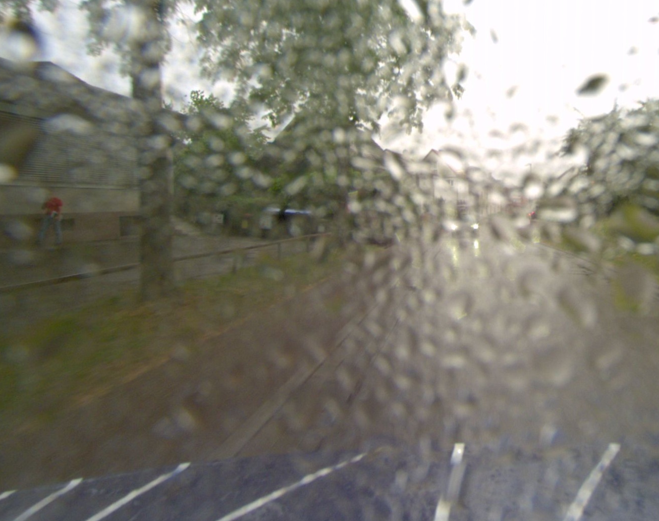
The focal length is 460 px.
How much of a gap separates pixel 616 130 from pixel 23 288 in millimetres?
16932

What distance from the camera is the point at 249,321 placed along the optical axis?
7547 mm

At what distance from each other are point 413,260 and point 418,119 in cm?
644

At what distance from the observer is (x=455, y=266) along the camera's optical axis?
13.6 meters

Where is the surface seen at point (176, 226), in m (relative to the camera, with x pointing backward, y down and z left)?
(-23.49, -1.62, 6.37)

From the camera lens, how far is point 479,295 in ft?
29.5

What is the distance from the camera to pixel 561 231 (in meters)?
23.1

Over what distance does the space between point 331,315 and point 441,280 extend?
163 inches

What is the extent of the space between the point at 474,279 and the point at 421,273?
2.21m

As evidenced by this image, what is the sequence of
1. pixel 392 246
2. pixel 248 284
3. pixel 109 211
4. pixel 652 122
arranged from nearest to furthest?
pixel 248 284
pixel 652 122
pixel 109 211
pixel 392 246

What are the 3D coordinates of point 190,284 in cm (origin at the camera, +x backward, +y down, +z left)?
(-1104, 46, 267)

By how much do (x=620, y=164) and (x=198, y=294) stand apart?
45.3ft

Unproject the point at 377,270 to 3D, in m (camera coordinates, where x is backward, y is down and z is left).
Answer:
(-13.34, 0.29, -1.49)

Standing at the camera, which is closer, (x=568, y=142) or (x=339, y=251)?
(x=339, y=251)

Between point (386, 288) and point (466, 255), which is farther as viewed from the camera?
point (466, 255)

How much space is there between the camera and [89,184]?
1899cm

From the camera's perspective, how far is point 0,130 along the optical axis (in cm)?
1594

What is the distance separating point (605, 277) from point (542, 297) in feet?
12.2

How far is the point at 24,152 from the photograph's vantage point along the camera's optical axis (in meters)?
16.7

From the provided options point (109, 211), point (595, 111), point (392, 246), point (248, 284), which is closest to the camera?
point (248, 284)

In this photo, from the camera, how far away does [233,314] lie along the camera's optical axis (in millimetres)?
7762

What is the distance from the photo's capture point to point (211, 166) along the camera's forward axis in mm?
25290

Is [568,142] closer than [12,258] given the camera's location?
No
